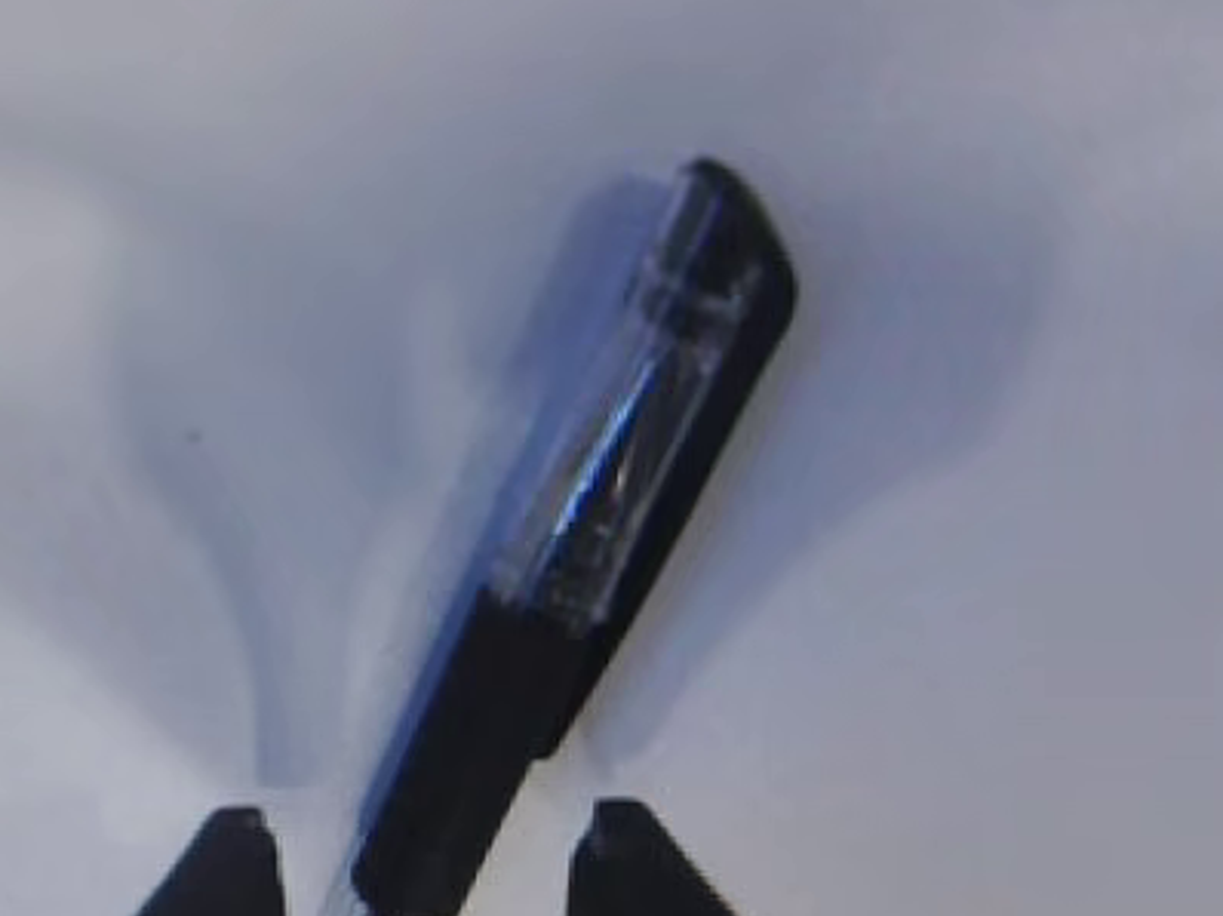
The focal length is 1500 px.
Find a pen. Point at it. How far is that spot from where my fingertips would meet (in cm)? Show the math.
Where the fingertips would meet: pixel (419, 846), depth ≈ 12.1 cm
Pen: pixel (662, 388), depth ≈ 11.7 cm
Ahead = object depth - fingertip depth = 11.7 - 12.1 = -0.4 cm
Right of the fingertips ≈ 1.9 cm
Down from the fingertips ≈ -3.6 cm
Total distance = √(ahead² + right² + down²) = √((-0.4)² + 1.9² + (-3.6)²) = 4.1 cm
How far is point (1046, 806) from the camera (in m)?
0.14
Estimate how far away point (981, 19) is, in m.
0.12
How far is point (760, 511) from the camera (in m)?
0.13
